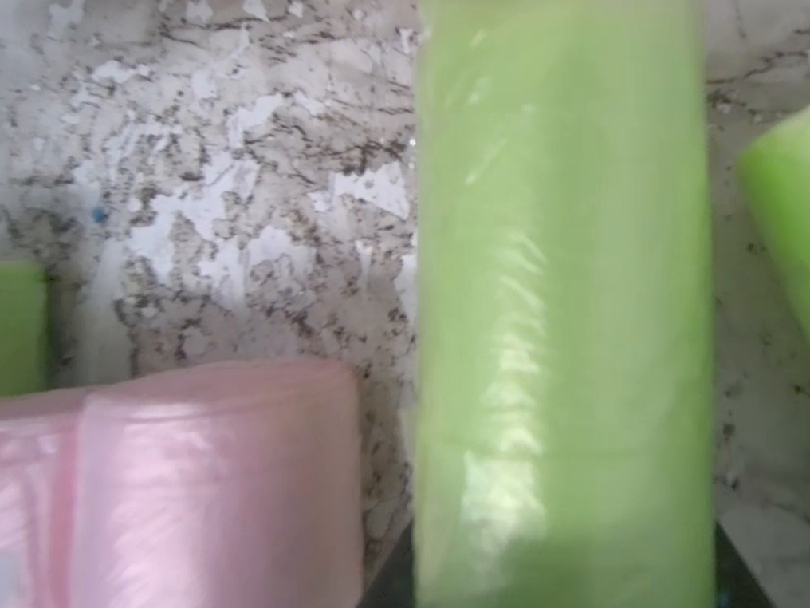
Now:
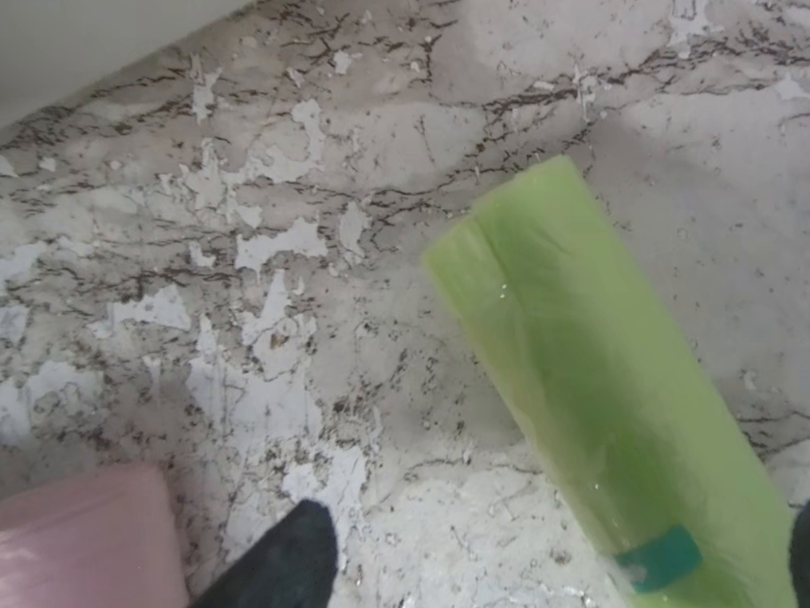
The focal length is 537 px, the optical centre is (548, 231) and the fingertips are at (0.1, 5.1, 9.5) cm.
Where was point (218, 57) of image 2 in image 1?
out of view
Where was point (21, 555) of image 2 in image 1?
[191, 440]
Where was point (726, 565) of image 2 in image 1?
out of view
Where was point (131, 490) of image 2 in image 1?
[319, 392]
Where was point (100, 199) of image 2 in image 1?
[339, 53]
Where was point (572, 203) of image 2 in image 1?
out of view
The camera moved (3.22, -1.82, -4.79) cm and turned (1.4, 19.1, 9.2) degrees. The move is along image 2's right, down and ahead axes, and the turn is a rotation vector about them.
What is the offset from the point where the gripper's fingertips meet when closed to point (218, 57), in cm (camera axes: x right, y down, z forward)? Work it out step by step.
In image 1: out of view, so can't triangulate
Estimated depth ~ 16.8 cm
Right of the camera ~ -10.3 cm
Down from the camera ~ -5.1 cm
Offset = (right, down, depth) - fingertips = (-10.3, -5.1, 16.8) - (0.1, 5.1, 9.5) = (-10.4, -10.2, 7.3) cm
Is that point where the fingertips would close? no
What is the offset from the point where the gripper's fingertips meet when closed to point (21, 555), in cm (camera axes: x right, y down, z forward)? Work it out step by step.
In image 1: (191, 440)
Lens distortion: small
Without the rotation = (191, 440) rotated by (-1.4, -19.1, -9.2) degrees = (-102, 626)
Parallax in x = -102 - 21 = -123 px
Pixels from centre = -102 - 548 = -650 px
Depth = (focal length * move right - pixels from centre * move ahead) / parallax = (537 * 3.22 - (-650) * (-4.79)) / (-123) = (1729.14 - 3113.5) / (-123) = -1384.36 / (-123) = 11.3 cm
Right of the camera ~ -11.1 cm
Down from the camera ~ 6.4 cm
Offset = (right, down, depth) - fingertips = (-11.1, 6.4, 11.3) - (0.1, 5.1, 9.5) = (-11.2, 1.3, 1.8) cm
Is that point where the fingertips would close? no
